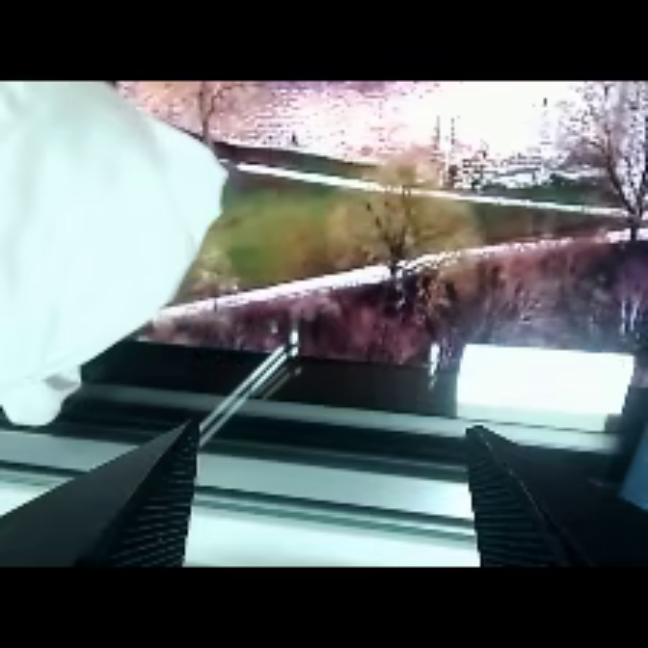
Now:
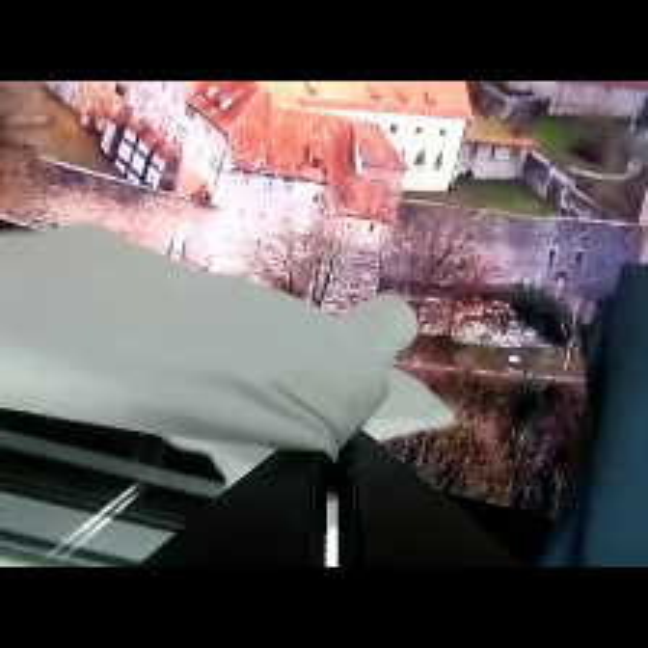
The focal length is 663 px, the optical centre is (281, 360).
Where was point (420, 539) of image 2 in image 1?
on the gripper
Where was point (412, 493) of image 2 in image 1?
on the gripper
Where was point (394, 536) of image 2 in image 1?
on the gripper
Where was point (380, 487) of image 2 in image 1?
on the gripper
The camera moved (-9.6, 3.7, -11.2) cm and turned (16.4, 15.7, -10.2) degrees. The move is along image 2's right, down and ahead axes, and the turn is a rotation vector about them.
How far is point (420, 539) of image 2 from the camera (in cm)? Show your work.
Match in image 1: it moves with the camera, so can't triangulate
Depth by eye: about 11.0 cm
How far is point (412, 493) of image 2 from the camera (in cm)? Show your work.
Match in image 1: it moves with the camera, so can't triangulate
Depth by eye: about 13.1 cm
